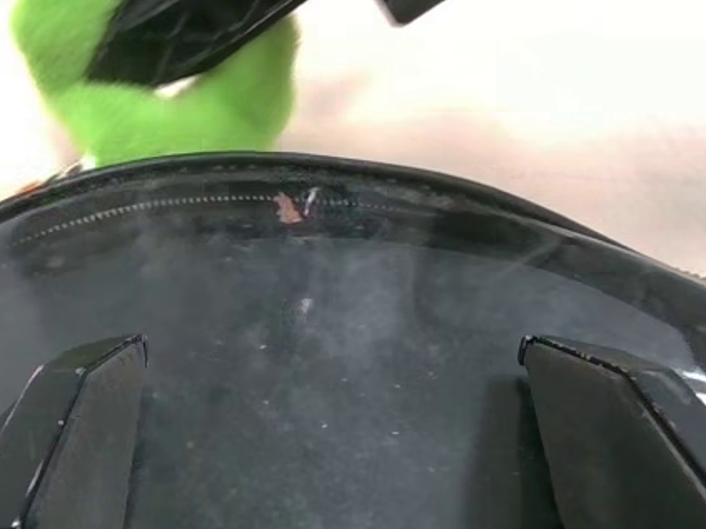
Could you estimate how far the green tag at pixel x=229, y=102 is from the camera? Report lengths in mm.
The camera is 171 millimeters from the green tag at pixel x=229, y=102.
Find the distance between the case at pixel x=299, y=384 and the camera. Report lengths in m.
0.110 meters or so.
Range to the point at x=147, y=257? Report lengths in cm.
Estimated at 13.3 centimeters.
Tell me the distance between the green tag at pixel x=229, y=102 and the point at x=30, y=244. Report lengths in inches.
Roughly 2.5 inches in a straight line.
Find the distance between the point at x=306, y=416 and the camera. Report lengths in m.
Its depth is about 0.106 meters.
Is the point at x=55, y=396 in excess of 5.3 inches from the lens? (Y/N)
N.
